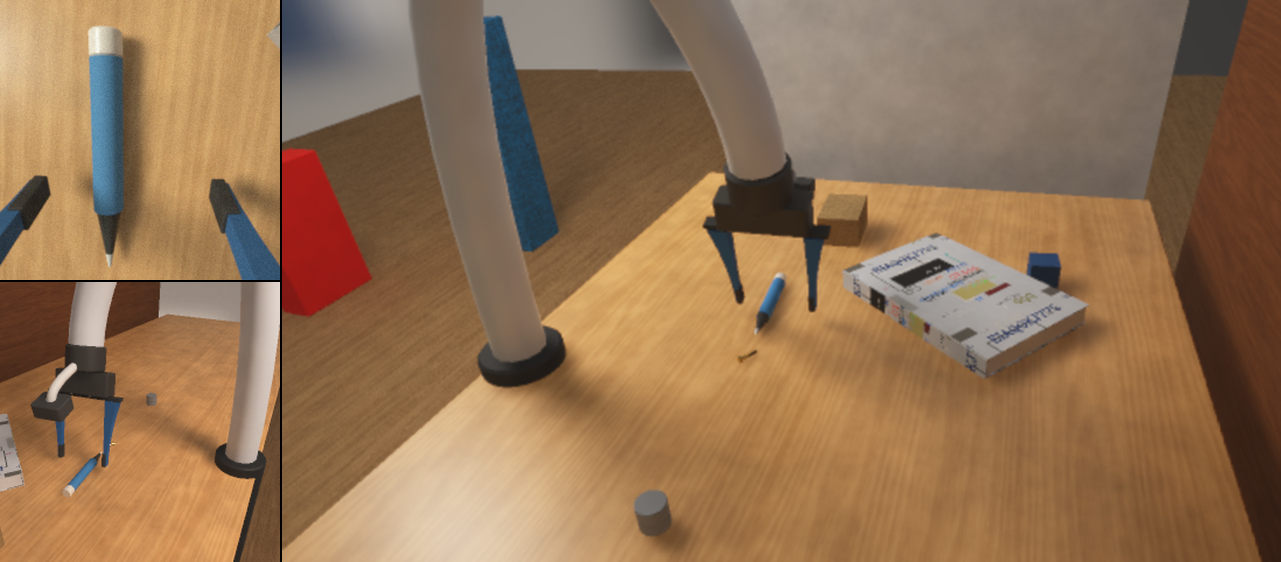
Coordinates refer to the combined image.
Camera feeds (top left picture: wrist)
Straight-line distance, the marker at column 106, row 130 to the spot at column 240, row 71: 7.4 centimeters.
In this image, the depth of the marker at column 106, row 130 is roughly 11.3 centimeters.
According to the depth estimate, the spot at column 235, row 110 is 12.1 centimeters from the camera.
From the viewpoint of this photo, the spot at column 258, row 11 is 11.2 centimeters away.
